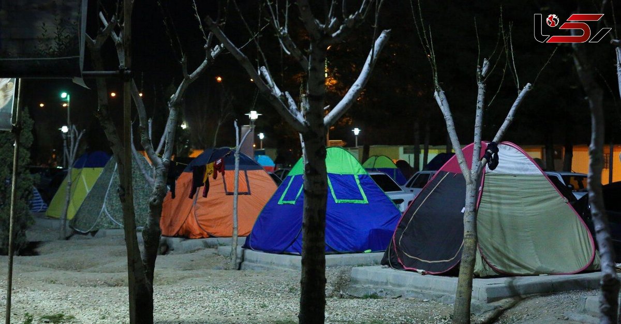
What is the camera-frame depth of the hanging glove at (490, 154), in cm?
823.4
